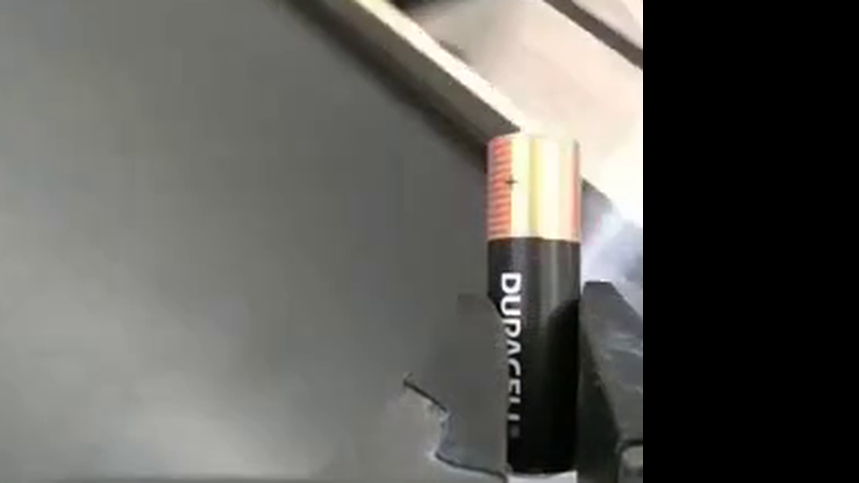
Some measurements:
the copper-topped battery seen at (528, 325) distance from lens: 8.9 cm
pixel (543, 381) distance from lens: 7.4 cm
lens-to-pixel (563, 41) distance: 186.7 cm
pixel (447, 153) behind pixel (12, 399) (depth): 10.6 cm
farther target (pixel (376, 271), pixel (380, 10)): pixel (380, 10)
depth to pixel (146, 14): 47.3 cm
